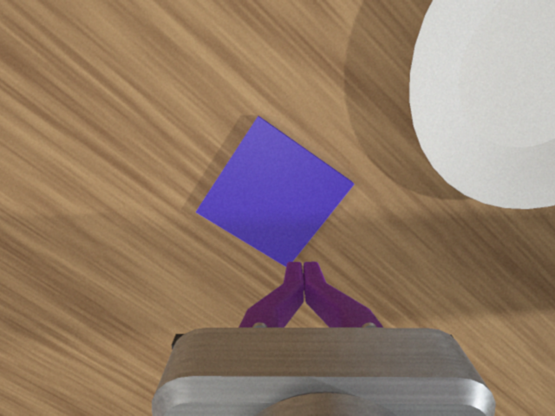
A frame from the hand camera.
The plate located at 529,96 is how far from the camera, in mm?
211

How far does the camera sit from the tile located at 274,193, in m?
0.227

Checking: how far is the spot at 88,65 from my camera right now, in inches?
8.0

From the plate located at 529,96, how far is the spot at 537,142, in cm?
3.1

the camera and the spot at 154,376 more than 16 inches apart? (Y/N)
N

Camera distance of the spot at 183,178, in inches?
9.0

